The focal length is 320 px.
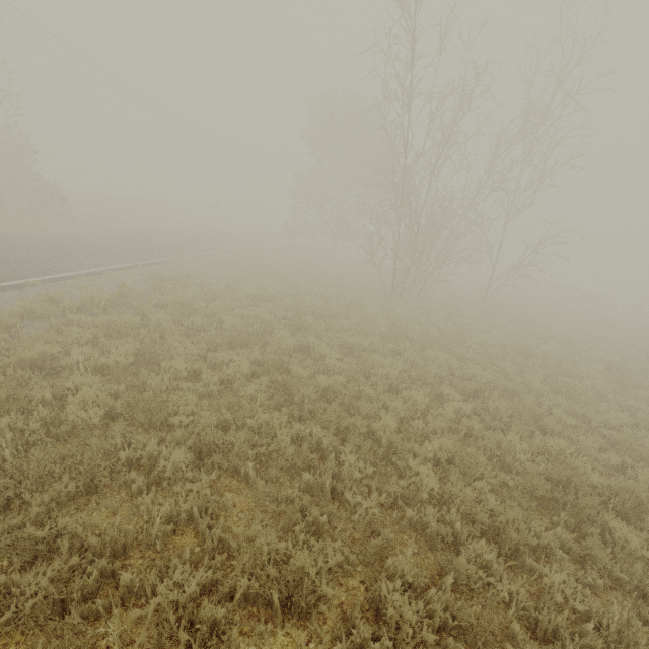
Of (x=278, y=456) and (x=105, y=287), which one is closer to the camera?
(x=278, y=456)

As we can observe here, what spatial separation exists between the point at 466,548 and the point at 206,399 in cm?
499

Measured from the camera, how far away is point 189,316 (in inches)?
372

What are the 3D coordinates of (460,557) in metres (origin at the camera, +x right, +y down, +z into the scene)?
(1.58, 2.70, 3.76)

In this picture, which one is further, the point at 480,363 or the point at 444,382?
the point at 480,363

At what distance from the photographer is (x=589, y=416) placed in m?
7.82

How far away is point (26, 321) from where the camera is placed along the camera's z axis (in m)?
7.77

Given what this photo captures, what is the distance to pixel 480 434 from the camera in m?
6.68

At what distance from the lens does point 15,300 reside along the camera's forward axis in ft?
28.8

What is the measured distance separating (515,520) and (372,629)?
2.32 metres

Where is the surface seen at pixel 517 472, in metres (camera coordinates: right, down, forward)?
(3.60, 2.75, 6.05)

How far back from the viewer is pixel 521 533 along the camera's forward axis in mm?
4441

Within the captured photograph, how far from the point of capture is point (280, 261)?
2138 centimetres

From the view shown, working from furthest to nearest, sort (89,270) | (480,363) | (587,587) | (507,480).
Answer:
(89,270)
(480,363)
(507,480)
(587,587)

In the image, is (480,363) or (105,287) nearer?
(480,363)

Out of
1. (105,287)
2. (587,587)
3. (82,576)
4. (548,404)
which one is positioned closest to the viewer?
(82,576)

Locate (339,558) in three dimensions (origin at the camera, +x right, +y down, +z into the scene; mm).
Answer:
(163, 2596, 3604)

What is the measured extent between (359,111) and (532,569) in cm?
3041

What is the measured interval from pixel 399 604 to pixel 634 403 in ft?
32.7

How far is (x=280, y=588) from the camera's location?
10.6 feet

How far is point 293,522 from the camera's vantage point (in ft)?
13.0

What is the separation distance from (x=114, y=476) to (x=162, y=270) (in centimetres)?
1228

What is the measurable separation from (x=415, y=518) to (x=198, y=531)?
112 inches
